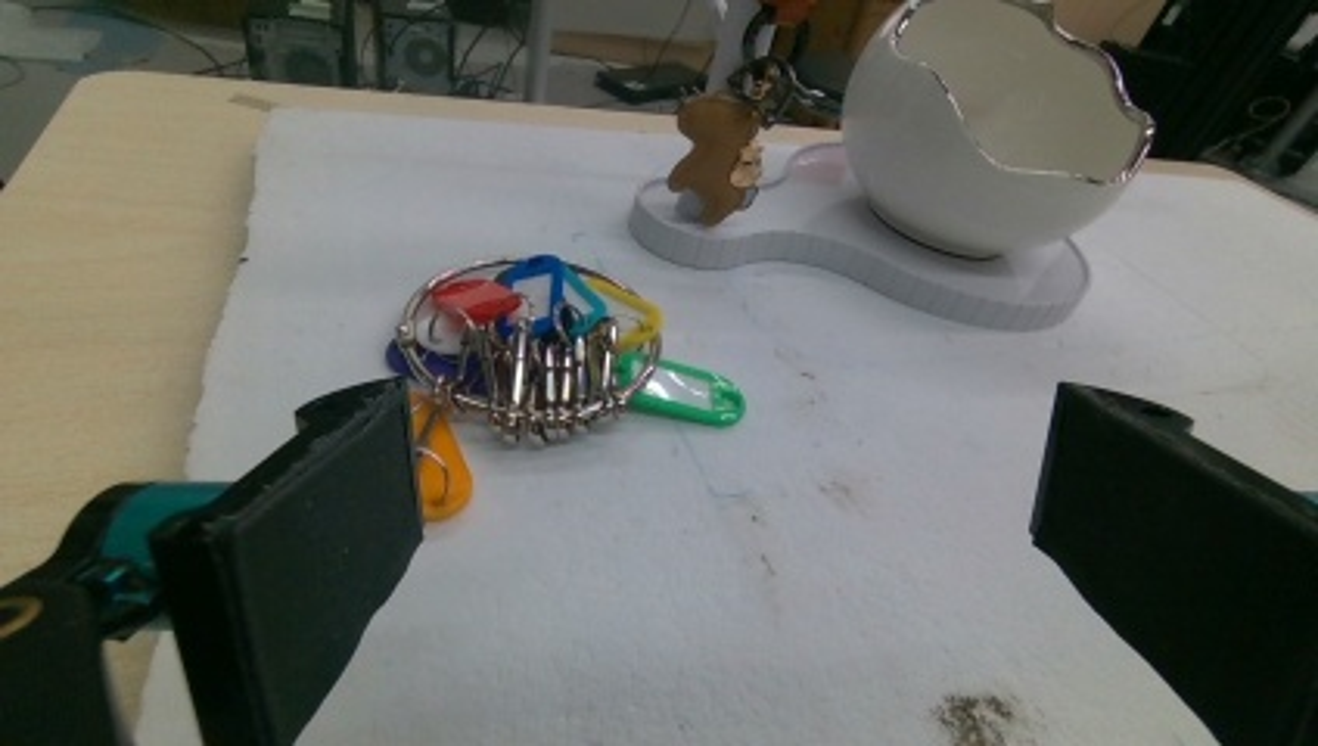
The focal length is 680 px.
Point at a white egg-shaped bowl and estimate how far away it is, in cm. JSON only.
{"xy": [996, 128], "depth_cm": 36.4}
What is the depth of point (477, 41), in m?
2.158
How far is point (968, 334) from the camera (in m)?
0.309
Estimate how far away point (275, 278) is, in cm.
23.6
